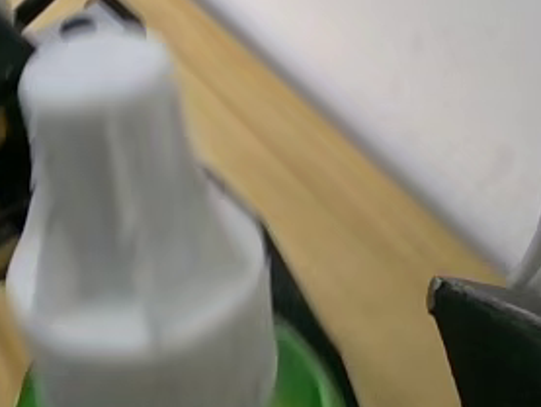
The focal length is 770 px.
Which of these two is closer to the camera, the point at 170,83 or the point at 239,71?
the point at 170,83

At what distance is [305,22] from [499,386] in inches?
12.73

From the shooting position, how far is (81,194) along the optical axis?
7.4 centimetres

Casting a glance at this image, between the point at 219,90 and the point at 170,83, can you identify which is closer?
the point at 170,83

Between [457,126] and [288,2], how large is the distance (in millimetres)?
123

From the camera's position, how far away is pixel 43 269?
80 millimetres

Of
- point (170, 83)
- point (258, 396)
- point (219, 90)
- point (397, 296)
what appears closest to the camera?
point (170, 83)

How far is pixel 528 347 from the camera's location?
3.37 inches

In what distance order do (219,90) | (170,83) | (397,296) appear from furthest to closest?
(219,90), (397,296), (170,83)

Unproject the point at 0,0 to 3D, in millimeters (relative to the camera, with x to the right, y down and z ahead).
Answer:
(-48, -36, 132)

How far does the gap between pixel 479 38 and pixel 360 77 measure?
8.6cm

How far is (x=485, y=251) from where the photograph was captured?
1.068ft

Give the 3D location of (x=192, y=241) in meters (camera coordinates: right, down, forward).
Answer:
(-0.008, 0.004, 0.079)

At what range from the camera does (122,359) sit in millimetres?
79

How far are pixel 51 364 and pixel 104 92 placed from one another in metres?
0.034

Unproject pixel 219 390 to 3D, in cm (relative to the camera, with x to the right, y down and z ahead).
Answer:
(-0.6, 2.1, 8.6)

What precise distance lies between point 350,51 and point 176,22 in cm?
12.1

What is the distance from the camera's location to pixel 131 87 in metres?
0.069

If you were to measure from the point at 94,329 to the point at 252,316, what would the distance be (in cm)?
1.8

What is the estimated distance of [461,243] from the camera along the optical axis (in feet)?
1.057

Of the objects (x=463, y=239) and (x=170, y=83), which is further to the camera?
(x=463, y=239)

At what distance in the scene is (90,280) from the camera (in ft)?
0.258

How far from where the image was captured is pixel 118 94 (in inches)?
2.70
